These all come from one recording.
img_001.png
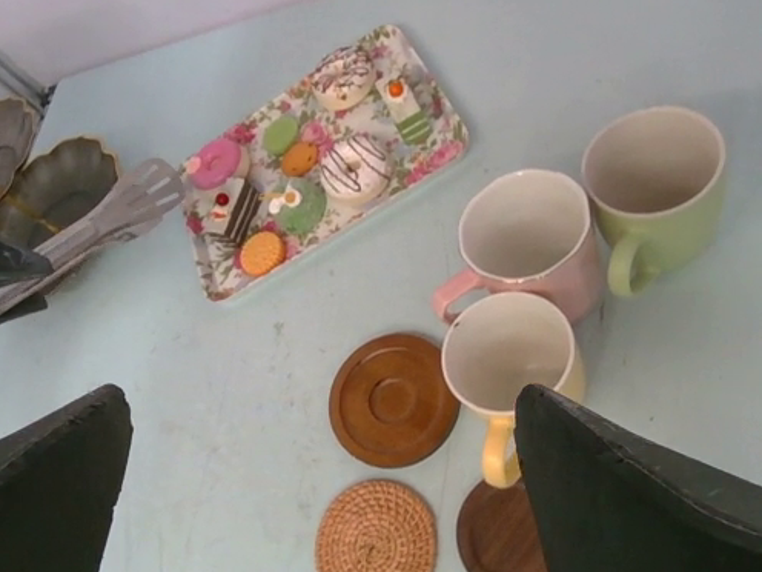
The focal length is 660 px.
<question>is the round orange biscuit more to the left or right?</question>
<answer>Left</answer>
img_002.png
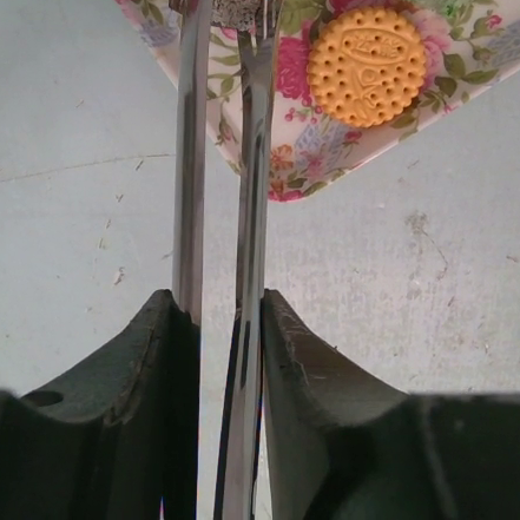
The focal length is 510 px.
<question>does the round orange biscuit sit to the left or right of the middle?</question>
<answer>Right</answer>
